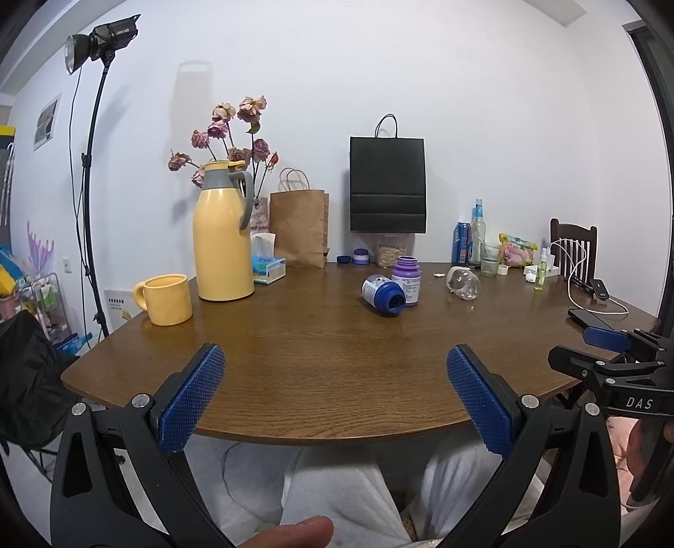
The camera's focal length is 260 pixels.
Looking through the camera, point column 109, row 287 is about 95.9 cm away.
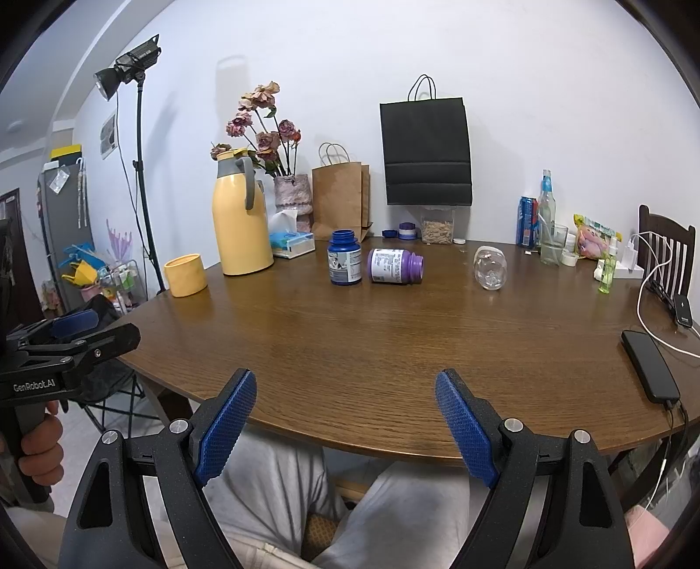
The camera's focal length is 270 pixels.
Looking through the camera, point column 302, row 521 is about 27.7 cm away.
